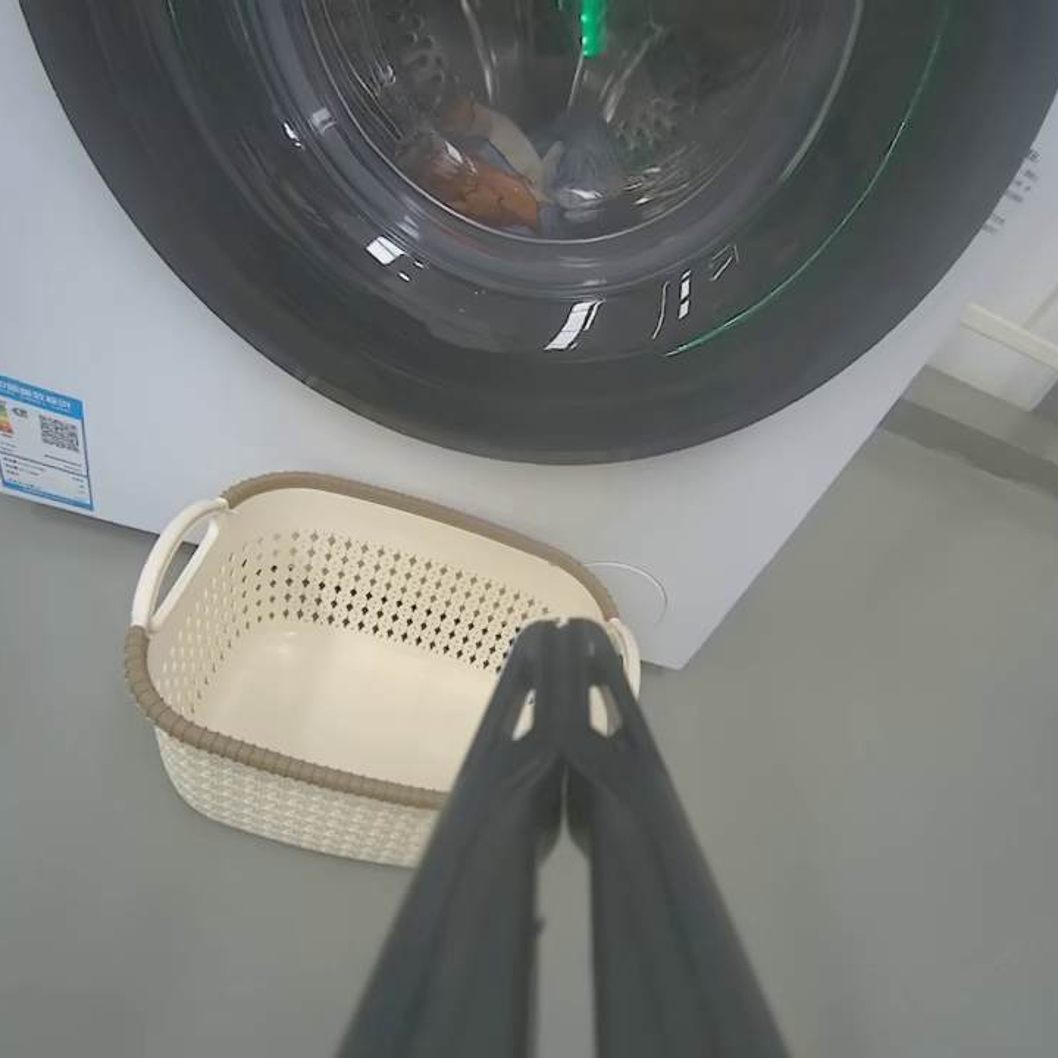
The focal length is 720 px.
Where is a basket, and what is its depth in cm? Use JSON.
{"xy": [319, 648], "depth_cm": 56.1}
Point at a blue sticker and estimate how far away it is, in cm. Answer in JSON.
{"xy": [37, 420], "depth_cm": 47.8}
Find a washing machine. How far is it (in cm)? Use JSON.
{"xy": [520, 259], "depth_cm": 43.2}
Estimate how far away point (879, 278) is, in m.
0.366
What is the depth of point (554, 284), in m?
0.422
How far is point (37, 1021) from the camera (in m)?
0.347
